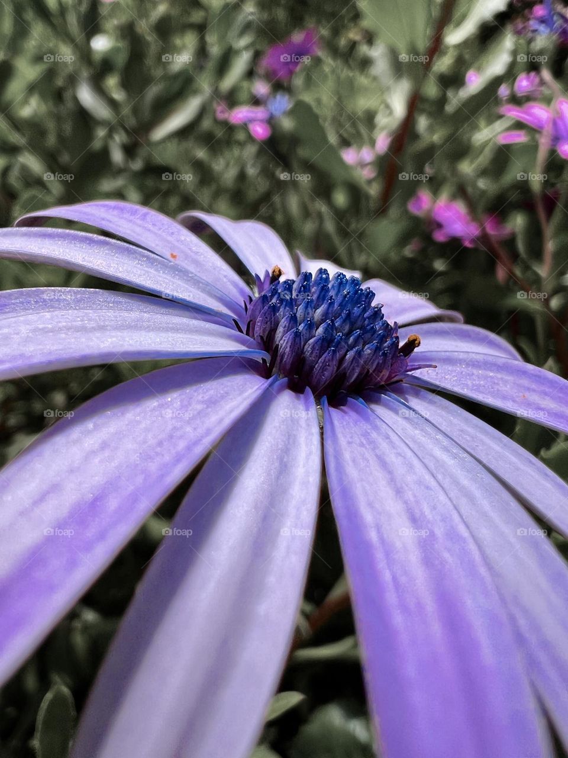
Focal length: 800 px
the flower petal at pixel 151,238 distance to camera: 3.2 inches.
